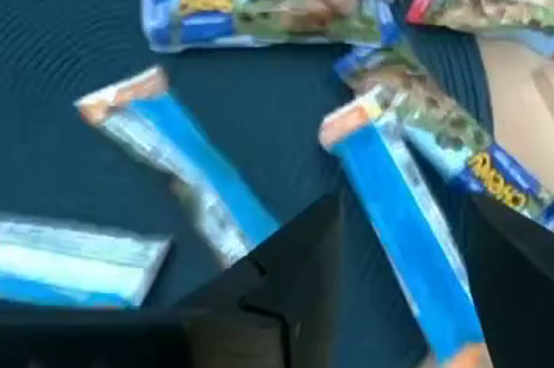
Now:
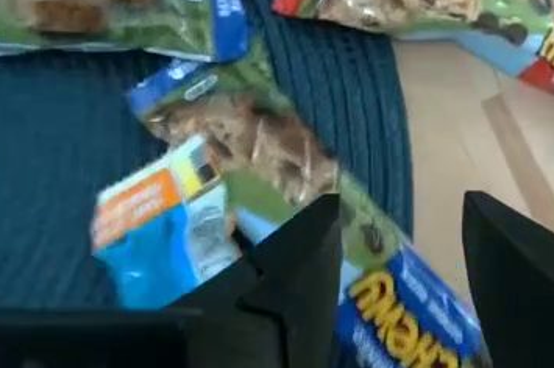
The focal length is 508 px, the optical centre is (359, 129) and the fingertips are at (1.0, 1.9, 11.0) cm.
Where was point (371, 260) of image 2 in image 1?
[478, 147]
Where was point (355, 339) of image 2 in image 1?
[472, 187]
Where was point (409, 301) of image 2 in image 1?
[498, 167]
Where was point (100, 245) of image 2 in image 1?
[329, 142]
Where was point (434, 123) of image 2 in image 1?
[503, 83]
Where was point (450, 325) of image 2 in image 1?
[521, 180]
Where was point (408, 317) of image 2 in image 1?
[498, 175]
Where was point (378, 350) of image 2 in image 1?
[483, 192]
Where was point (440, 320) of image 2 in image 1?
[516, 177]
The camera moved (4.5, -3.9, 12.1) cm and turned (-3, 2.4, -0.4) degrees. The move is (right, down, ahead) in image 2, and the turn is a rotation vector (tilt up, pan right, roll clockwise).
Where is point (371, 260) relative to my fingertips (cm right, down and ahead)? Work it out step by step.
Match in image 1: (478, 147)
Lens distortion: small
Without the rotation = (478, 147) rotated by (3, -2.4, 0.4) degrees = (456, 121)
Shift in y = 121 - 260 = -139 px
Pixels from centre = 121 - 129 = -8 px
Depth = (focal length * move down - pixels from centre * move ahead) / shift = (508 * (-3.9) - (-8) * 12.1) / (-139) = (-1981.2 - (-96.8)) / (-139) = -1884.4 / (-139) = 13.6 cm
Right of the camera = (x - centre x) * depth / focal length = (371 - 359) * 13.6 / 508 = 0.3 cm
Down from the camera = (y - centre y) * depth / focal length = (260 - 129) * 13.6 / 508 = 3.5 cm
Offset = (right, down, depth) - fingertips = (0.3, 3.5, 13.6) - (1.0, 1.9, 11.0) = (-0.7, 1.6, 2.6) cm
Between the fingers? no
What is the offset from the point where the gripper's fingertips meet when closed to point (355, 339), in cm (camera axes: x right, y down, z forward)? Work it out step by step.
Match in image 1: (472, 187)
Lens distortion: small
Without the rotation = (472, 187) rotated by (3, -2.4, 0.4) degrees = (449, 161)
Shift in y = 161 - 339 = -178 px
Pixels from centre = 161 - 129 = 32 px
Depth = (focal length * move down - pixels from centre * move ahead) / shift = (508 * (-3.9) - 32 * 12.1) / (-178) = (-1981.2 - 387.2) / (-178) = -2368.4 / (-178) = 13.3 cm
Right of the camera = (x - centre x) * depth / focal length = (355 - 359) * 13.3 / 508 = -0.1 cm
Down from the camera = (y - centre y) * depth / focal length = (339 - 129) * 13.3 / 508 = 5.5 cm
Offset = (right, down, depth) - fingertips = (-0.1, 5.5, 13.3) - (1.0, 1.9, 11.0) = (-1.1, 3.6, 2.3) cm
Between the fingers? no
